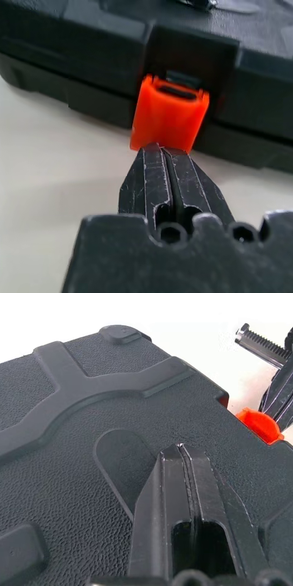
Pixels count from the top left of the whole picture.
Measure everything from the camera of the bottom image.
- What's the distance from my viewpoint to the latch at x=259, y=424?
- 13.2 centimeters
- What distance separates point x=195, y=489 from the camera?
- 6.4 centimeters
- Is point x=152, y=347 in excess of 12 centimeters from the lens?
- Yes
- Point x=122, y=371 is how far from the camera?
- 15.0 centimeters
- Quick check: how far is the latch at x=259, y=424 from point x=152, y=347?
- 8.9 centimeters
